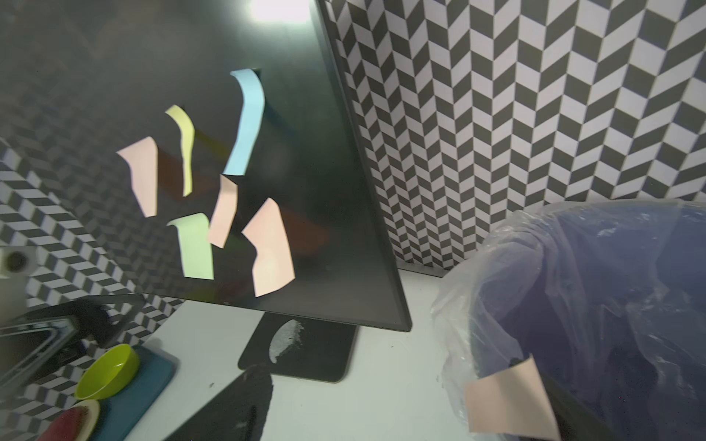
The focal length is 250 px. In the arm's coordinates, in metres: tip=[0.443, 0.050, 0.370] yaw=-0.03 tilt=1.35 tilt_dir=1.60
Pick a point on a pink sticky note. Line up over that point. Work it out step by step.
Pink sticky note: at (510, 403)
Spot straight below the gripper: below the picture
Offset right in the picture ≈ 0.042 m
Offset up in the picture ≈ -0.010 m, ignoring height (the point only appears above the landing spot because of the viewpoint)
Picture right, in the arm's axes = (cos(yaw), sin(yaw)) = (cos(-0.03), sin(-0.03)) = (1.000, -0.030)
Picture up, in the arm's axes = (-sin(yaw), cos(yaw)) = (0.030, 1.000)
Move = offset right × picture right + offset up × picture up = 0.042 × (1.000, -0.030) + (-0.010) × (0.030, 1.000) = (0.042, -0.011) m
Target = tip + move = (0.443, 0.050) + (0.042, -0.011) = (0.485, 0.039) m
Distance to move = √(0.042² + (-0.011)²) = 0.043 m
Lined up already (within 0.02 m)? 0.043 ≥ 0.02, so no
